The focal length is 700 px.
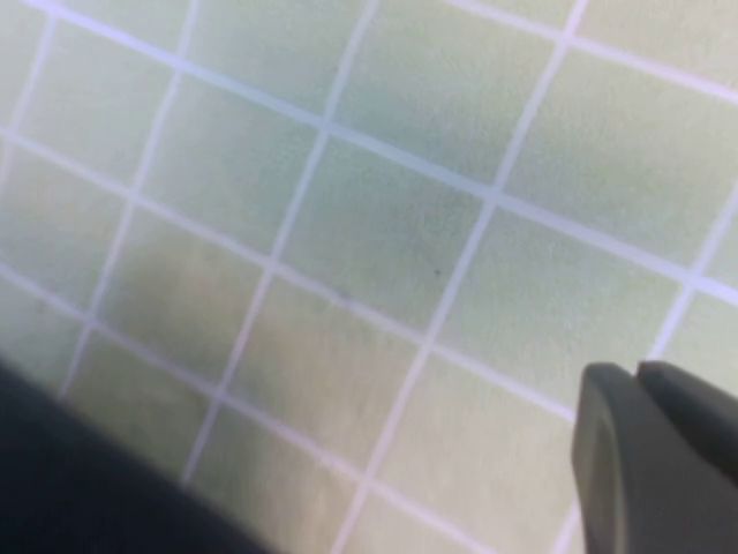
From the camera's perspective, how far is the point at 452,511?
7.27 inches

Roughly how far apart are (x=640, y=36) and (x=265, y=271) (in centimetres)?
11.5

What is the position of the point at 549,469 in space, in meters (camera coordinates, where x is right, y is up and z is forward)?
(0.046, -0.044, 0.176)

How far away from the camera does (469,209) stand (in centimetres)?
18.2

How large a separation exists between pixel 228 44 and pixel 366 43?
4.2 cm

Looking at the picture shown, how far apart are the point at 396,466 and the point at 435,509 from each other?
0.049ft

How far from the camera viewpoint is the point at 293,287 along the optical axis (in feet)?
0.655

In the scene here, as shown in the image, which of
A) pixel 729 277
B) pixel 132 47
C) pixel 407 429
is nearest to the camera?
pixel 729 277

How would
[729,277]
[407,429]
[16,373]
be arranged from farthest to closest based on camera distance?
1. [16,373]
2. [407,429]
3. [729,277]

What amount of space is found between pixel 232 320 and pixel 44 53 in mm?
107

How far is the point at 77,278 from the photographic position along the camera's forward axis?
0.739 ft

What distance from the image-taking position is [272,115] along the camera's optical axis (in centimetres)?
20.1

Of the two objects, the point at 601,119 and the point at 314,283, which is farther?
the point at 314,283

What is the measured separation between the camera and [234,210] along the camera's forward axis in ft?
0.675

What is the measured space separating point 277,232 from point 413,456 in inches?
2.89

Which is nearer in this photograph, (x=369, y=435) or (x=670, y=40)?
(x=670, y=40)

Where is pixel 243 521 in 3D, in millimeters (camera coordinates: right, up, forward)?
(-36, -68, 208)

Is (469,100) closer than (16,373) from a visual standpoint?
Yes

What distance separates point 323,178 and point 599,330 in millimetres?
84

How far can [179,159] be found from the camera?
0.211 metres

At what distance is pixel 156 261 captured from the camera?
21.5cm

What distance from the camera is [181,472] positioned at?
21.5 cm

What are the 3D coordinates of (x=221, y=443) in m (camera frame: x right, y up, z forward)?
(-0.043, -0.045, 0.209)
